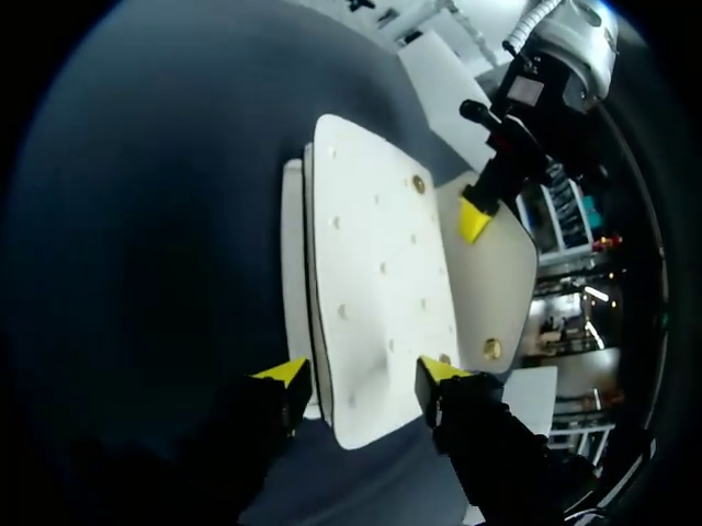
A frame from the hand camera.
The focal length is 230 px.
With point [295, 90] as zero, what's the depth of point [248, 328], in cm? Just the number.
-5.5
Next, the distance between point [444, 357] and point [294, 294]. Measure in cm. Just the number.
12.3
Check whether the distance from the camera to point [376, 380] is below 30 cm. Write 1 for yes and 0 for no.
1
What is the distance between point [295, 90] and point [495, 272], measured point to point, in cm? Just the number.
26.7
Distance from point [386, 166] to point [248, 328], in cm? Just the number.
14.5
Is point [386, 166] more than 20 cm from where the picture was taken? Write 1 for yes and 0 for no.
0
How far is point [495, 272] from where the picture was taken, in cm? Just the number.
17.3
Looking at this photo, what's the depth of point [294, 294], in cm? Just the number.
13.7
